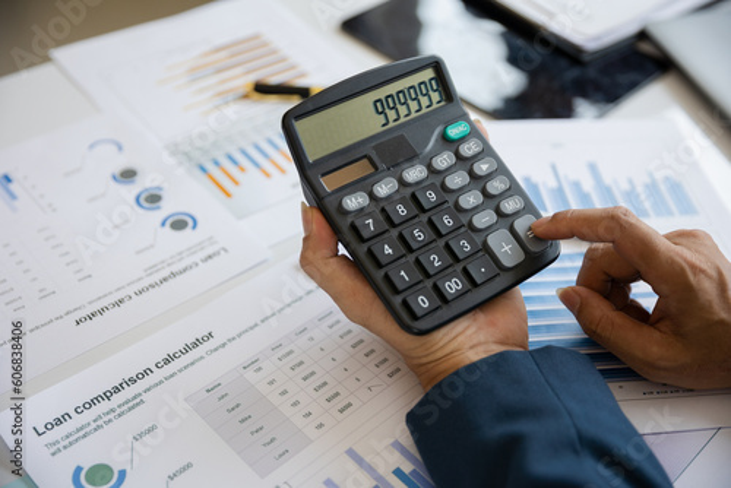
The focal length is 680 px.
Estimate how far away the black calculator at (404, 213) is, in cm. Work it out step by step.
Endpoints: (339, 81), (483, 304)
Actual span ≈ 18.8 cm
Span in pixels = √((483 - 339)² + (304 - 81)²) = 265 px
Distance from the camera = focal length · actual span / span in pixels = 680 · 18.8 / 265 = 48.2 cm
